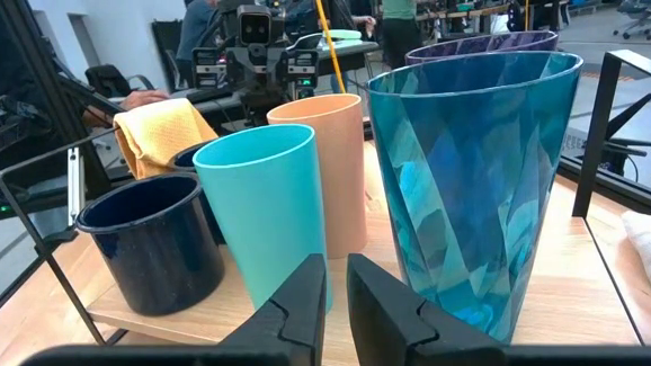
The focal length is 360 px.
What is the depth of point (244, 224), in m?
0.219
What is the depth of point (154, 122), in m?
0.376
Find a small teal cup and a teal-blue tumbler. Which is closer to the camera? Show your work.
Small teal cup: pixel (264, 214), depth ≈ 21.4 cm
Teal-blue tumbler: pixel (478, 193), depth ≈ 15.6 cm
Comparison: 15.6 < 21.4
Closer to the camera: teal-blue tumbler
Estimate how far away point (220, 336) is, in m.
0.271
